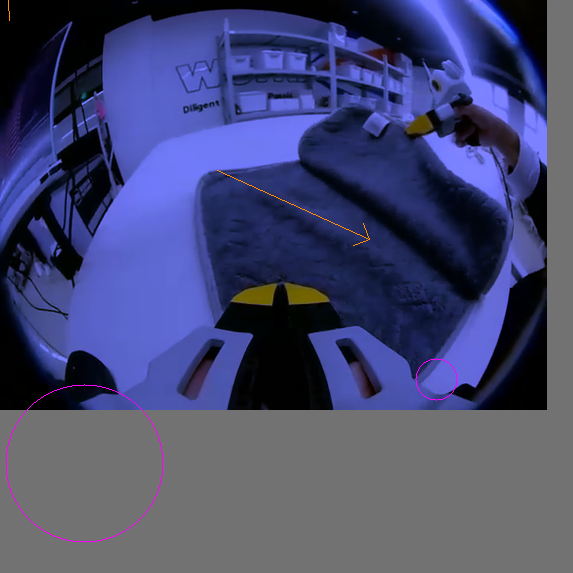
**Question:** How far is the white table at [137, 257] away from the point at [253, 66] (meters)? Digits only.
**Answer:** 2.48

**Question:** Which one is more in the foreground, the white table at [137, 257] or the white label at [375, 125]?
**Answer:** white table

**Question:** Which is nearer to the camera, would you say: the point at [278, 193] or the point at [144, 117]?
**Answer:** point at [278, 193]

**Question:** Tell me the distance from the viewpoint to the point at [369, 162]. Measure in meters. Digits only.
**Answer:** 0.22

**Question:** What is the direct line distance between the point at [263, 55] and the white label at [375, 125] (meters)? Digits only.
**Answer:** 2.13

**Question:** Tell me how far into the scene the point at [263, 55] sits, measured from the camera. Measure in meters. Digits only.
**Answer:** 1.58

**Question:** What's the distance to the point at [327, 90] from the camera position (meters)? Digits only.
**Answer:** 2.74

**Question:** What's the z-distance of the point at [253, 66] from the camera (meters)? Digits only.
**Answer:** 1.82

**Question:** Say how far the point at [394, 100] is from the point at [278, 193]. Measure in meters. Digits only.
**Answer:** 5.06

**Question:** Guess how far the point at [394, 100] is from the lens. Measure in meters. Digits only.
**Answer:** 3.32

